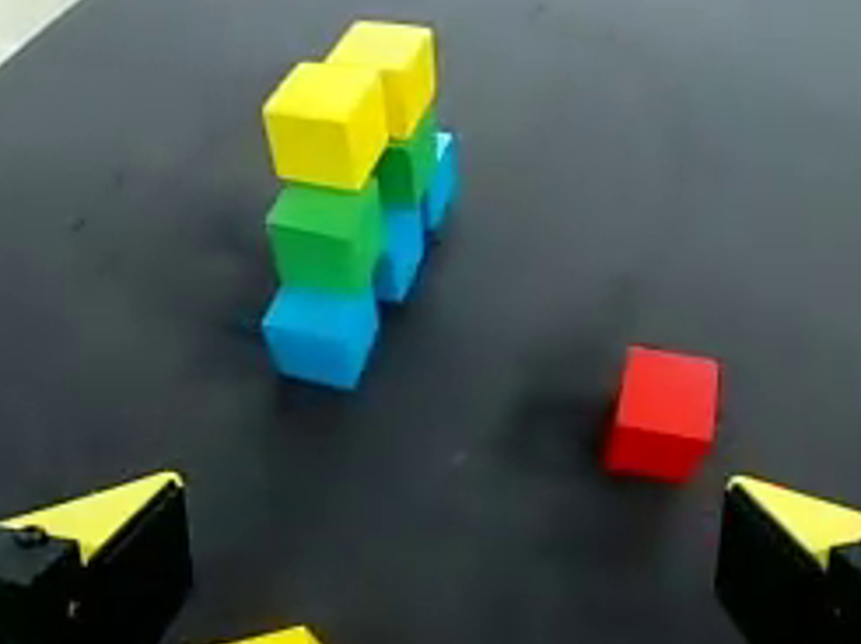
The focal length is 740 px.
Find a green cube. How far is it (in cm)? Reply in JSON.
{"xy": [327, 236], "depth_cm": 23.0}
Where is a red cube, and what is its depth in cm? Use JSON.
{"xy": [670, 393], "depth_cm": 21.7}
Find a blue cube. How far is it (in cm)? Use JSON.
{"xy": [320, 334], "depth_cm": 23.9}
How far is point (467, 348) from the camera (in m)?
0.271
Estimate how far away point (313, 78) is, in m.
0.241
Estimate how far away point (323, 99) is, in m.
0.232
